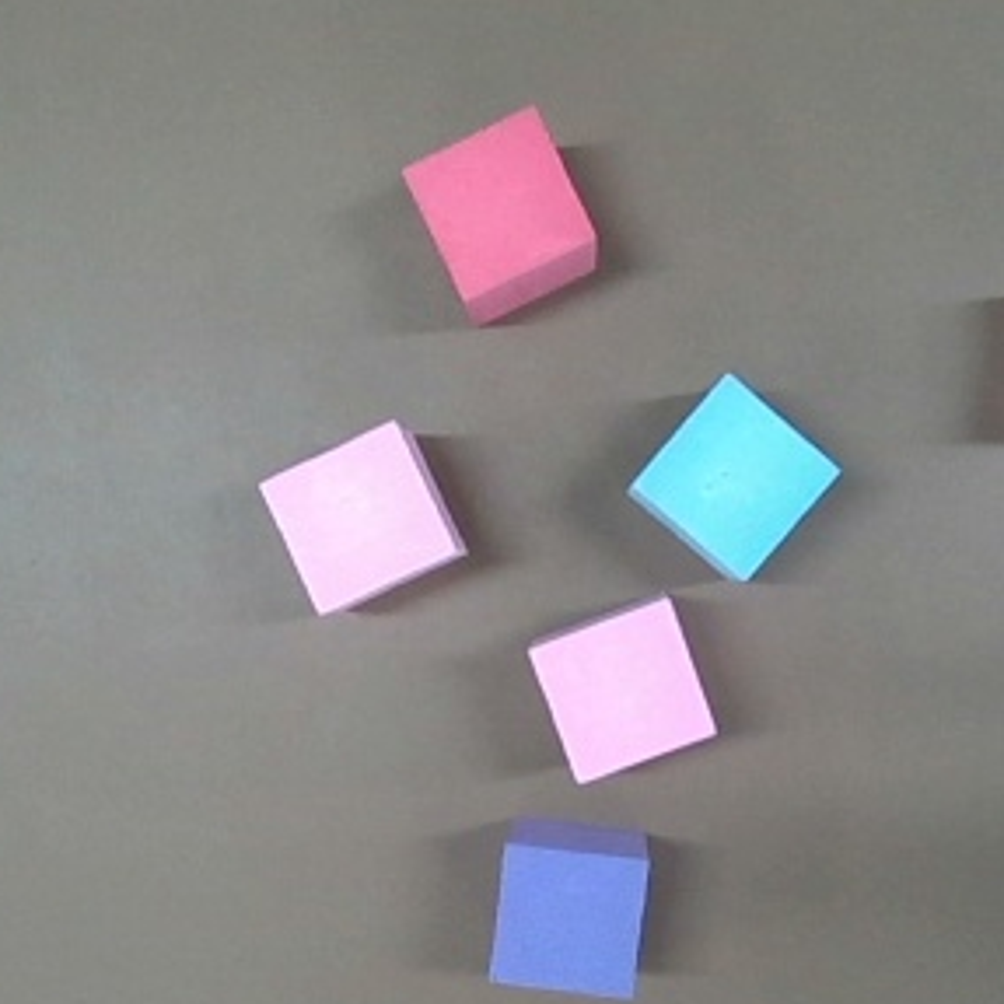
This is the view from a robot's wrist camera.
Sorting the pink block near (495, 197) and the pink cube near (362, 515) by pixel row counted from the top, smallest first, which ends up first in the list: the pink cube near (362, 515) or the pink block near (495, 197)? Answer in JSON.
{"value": "the pink block"}
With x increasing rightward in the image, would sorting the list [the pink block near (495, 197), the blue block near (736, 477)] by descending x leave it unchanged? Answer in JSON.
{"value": "no"}
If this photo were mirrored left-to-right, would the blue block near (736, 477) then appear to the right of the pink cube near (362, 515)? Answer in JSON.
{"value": "no"}
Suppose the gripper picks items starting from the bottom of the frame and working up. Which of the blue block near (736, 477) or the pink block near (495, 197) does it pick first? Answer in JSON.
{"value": "the blue block"}
